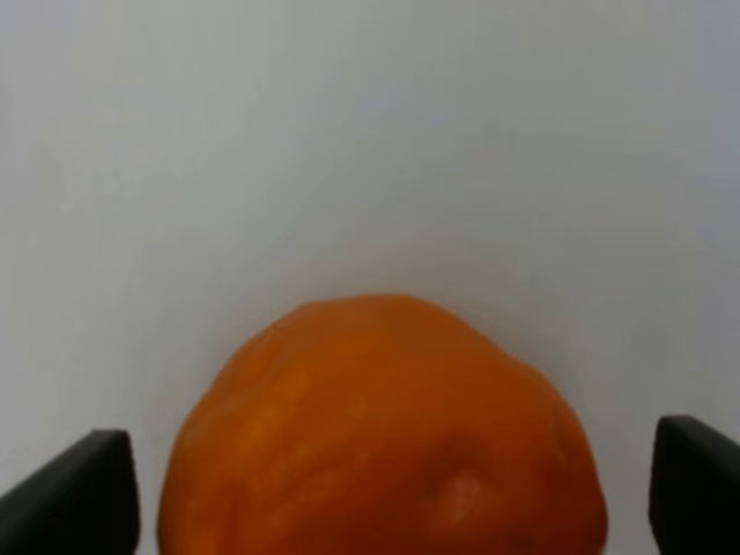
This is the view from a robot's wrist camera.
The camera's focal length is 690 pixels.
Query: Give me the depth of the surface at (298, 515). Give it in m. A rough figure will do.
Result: 0.10 metres.
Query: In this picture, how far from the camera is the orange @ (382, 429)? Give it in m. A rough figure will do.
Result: 0.09 metres.
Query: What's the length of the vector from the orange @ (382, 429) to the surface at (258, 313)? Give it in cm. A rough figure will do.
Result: 6 centimetres.
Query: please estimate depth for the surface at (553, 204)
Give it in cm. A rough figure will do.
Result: 14 centimetres.
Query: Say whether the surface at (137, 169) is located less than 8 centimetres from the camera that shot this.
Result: No.
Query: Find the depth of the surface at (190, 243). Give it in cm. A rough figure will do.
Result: 14 centimetres.
